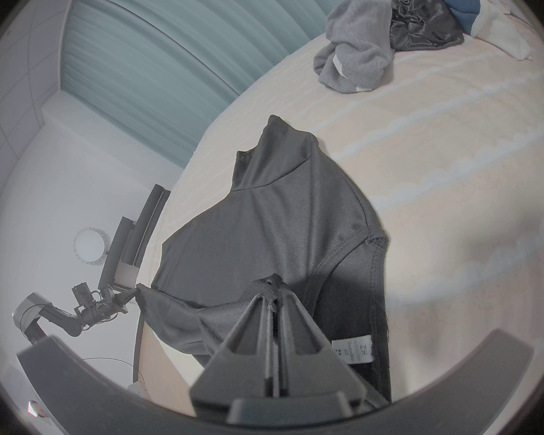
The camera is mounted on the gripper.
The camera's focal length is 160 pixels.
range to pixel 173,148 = 2.017 m
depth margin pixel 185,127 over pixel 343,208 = 1.526 m
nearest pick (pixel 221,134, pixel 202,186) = pixel 202,186
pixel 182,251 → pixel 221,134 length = 0.555 m
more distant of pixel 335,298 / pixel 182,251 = pixel 182,251
